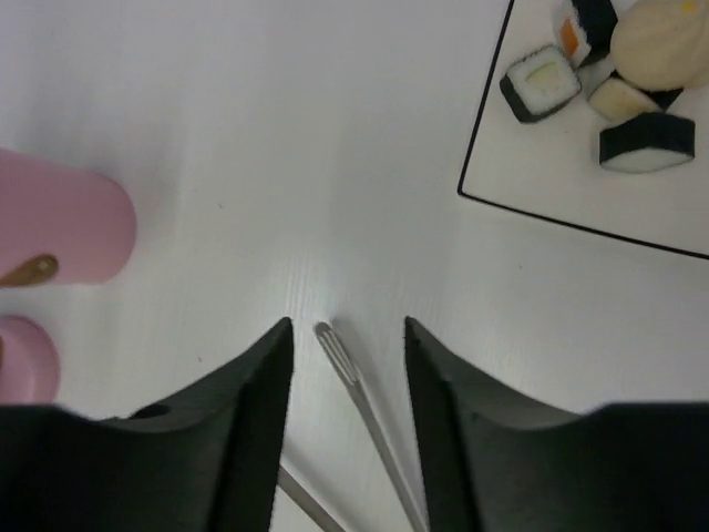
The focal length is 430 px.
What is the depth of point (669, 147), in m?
0.267
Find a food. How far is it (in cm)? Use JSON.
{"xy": [656, 141], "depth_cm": 26.7}
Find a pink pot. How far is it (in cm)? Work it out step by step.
Location: (68, 218)
Edge pixels: (68, 169), (68, 283)
Size in pixels = 283 - 169 = 114 px
Physical size ~ 9.4 cm
Distance from the camera = focal length * physical size / size in pixels = 430 * 9.4 / 114 = 35.5 cm
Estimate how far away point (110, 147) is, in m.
0.410
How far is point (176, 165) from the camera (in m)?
0.393
